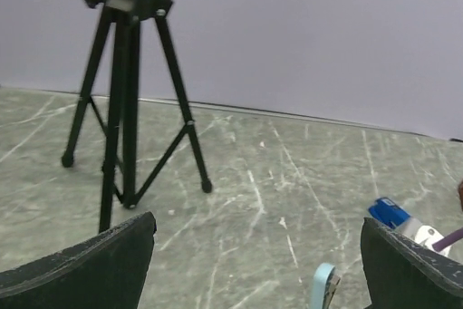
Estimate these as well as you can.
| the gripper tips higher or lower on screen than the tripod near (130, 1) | lower |
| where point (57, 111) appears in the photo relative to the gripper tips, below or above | above |
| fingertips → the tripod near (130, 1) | 25.5 centimetres |
